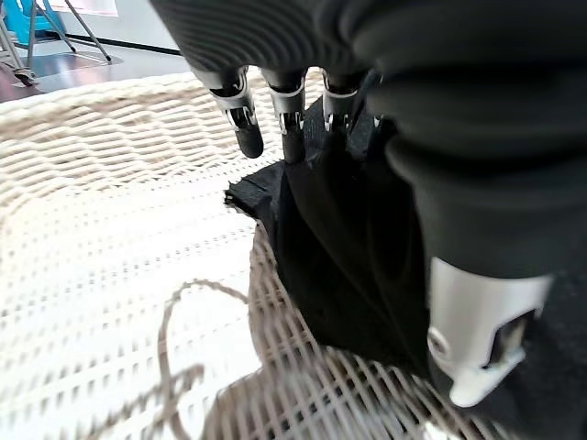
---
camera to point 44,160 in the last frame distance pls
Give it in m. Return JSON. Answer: {"value_m": 0.192}
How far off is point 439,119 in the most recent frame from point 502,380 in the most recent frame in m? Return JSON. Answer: {"value_m": 0.099}
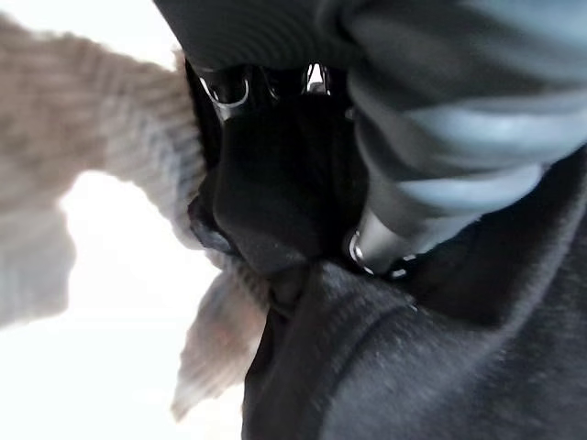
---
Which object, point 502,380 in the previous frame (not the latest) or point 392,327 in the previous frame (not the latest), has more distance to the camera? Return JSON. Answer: {"value": "point 392,327 in the previous frame (not the latest)"}
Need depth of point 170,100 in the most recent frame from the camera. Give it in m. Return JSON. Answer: {"value_m": 0.141}
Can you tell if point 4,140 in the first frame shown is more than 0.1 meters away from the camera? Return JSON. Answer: {"value": true}
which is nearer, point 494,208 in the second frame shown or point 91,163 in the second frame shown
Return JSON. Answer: {"value": "point 494,208 in the second frame shown"}
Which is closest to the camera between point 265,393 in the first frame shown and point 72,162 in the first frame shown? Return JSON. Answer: {"value": "point 265,393 in the first frame shown"}
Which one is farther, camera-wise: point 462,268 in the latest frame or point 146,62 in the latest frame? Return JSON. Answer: {"value": "point 146,62 in the latest frame"}
